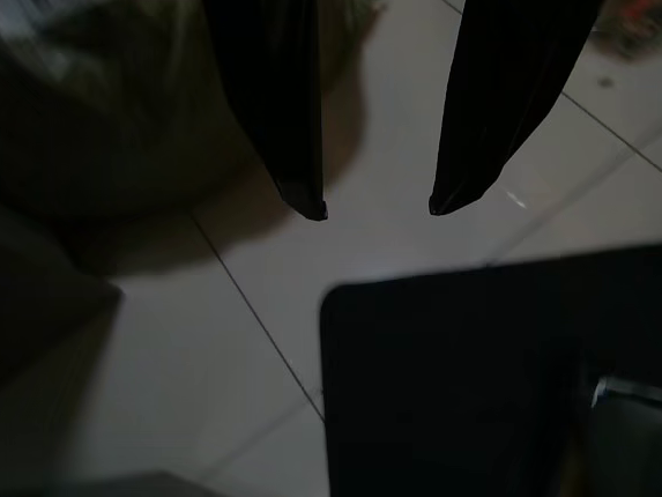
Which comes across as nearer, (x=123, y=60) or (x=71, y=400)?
(x=123, y=60)

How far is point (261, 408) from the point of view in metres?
0.66

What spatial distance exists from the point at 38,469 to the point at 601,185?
1036mm

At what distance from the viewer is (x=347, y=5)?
2.528ft

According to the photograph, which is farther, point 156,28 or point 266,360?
point 266,360

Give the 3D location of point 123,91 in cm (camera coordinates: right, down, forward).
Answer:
(-22.1, -16.6, 49.0)

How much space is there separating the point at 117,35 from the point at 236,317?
0.41 m

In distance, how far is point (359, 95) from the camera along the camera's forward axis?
2.657ft

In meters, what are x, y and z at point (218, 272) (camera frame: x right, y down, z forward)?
(-0.182, 0.039, 0.744)

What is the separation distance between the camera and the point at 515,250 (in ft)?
2.12

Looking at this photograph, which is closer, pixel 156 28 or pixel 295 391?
pixel 156 28

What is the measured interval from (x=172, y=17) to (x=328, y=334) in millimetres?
440

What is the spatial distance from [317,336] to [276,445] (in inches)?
6.52

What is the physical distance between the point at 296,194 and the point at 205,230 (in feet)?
2.34

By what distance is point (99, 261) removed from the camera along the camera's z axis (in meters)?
0.82

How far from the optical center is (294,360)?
0.67m

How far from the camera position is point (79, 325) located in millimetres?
787

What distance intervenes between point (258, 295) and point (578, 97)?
577mm

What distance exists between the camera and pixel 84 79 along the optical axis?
46.3cm

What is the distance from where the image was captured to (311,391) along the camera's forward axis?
0.65 metres

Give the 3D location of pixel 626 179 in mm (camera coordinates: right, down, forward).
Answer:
(417, -97, 633)
